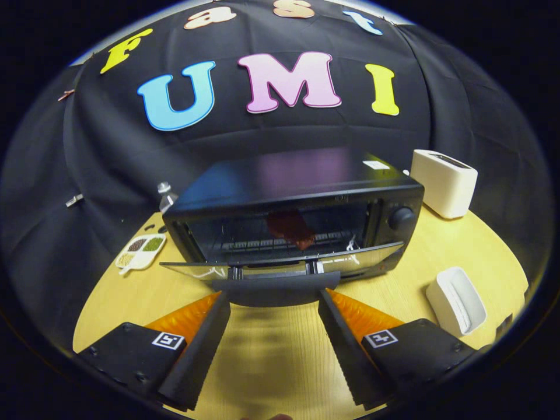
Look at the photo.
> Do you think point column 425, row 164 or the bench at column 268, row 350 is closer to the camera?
The bench at column 268, row 350.
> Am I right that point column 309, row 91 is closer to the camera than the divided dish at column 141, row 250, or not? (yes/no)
No.
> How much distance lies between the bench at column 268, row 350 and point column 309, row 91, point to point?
856 mm.
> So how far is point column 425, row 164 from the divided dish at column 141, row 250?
849 mm.
